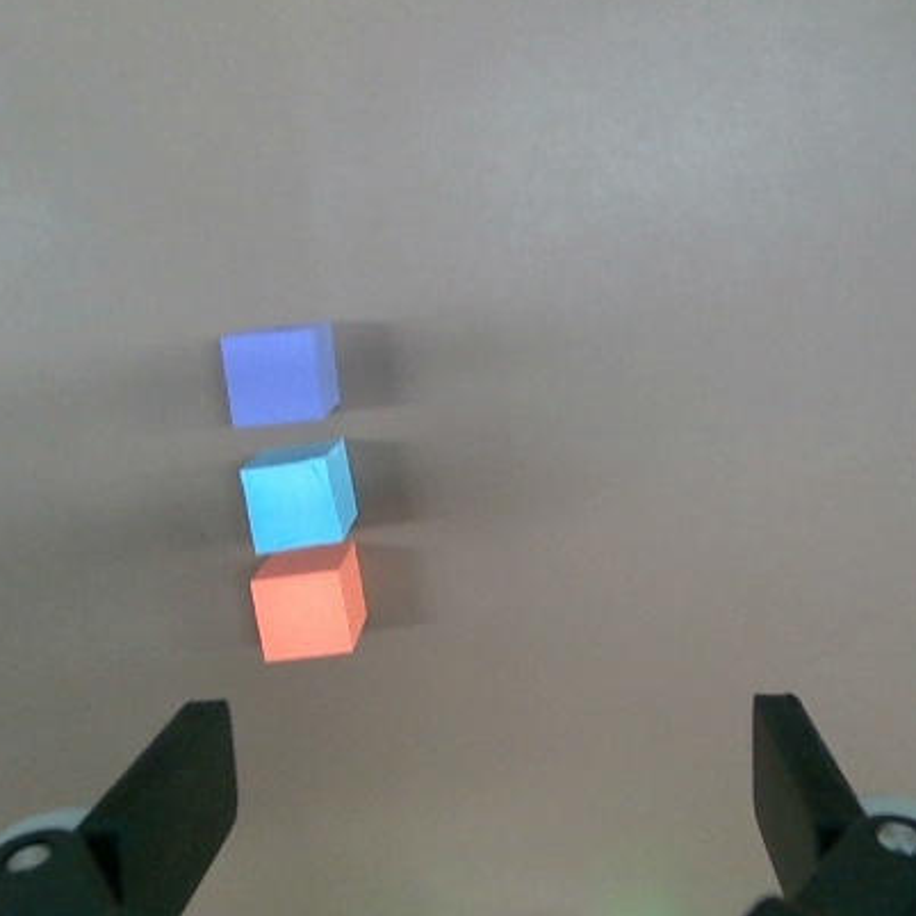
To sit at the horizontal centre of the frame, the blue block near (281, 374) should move right.
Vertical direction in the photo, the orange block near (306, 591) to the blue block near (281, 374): up.
